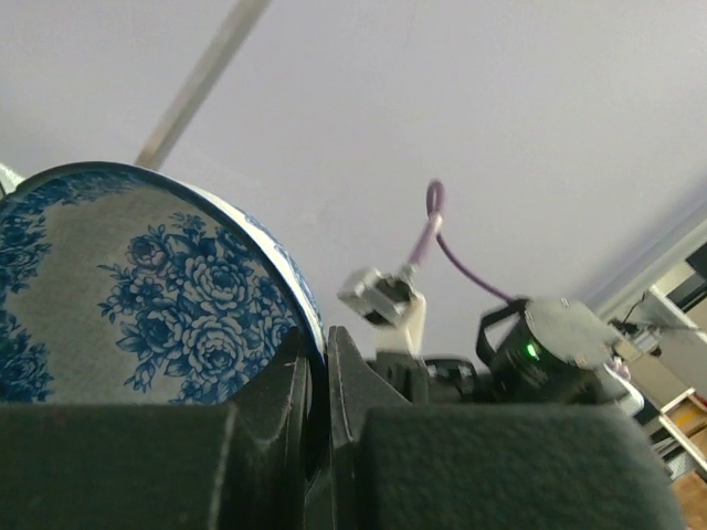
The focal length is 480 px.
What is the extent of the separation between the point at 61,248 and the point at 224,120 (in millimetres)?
473

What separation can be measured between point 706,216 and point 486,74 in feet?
1.28

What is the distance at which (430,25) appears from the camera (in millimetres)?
570

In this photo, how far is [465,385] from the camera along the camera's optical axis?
332 mm

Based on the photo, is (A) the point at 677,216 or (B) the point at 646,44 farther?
(A) the point at 677,216

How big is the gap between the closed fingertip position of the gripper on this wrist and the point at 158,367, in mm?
73

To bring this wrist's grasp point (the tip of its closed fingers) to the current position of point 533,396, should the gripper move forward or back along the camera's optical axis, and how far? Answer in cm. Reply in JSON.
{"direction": "forward", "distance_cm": 15.2}

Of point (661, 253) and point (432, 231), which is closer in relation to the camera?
point (432, 231)

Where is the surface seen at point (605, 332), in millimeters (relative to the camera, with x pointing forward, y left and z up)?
(304, -158, -43)

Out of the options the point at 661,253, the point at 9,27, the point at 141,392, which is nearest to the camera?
the point at 141,392

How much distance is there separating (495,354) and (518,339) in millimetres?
29

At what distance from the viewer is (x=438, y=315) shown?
2.467 ft

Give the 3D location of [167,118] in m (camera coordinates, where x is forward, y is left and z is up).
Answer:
(0.310, 0.124, 0.097)

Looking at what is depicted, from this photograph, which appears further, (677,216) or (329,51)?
(677,216)

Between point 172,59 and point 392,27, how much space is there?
26.3 centimetres

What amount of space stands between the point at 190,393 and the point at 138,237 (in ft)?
0.21

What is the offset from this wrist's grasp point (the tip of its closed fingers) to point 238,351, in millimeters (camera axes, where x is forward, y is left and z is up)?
(25, 33, -12)

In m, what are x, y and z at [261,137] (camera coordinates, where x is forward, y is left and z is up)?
(0.602, 0.118, 0.163)

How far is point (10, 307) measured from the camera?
15.3 centimetres

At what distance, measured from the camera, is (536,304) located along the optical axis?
0.31 meters

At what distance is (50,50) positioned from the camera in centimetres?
53.0

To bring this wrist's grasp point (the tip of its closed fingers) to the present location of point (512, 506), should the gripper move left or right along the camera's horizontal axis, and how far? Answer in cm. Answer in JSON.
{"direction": "right", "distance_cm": 2.0}

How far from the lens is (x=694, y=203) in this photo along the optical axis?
71.4 cm

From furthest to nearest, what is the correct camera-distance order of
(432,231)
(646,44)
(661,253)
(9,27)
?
(661,253)
(646,44)
(9,27)
(432,231)

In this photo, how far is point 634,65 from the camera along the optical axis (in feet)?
2.02

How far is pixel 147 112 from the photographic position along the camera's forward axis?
0.57 metres

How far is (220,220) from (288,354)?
0.04 meters
